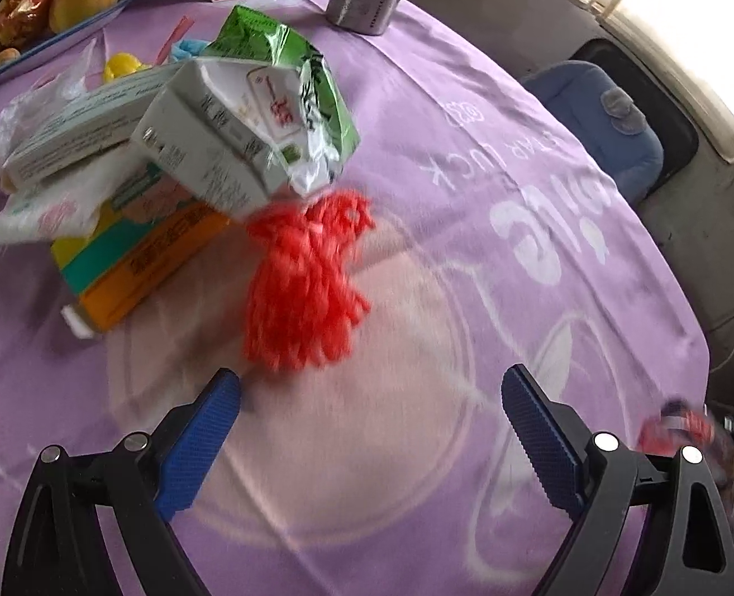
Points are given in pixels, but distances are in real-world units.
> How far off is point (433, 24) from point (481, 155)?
27.4 cm
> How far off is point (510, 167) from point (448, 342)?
16.4 cm
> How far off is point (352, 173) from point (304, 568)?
18.5 cm
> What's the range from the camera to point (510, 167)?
23.6 cm
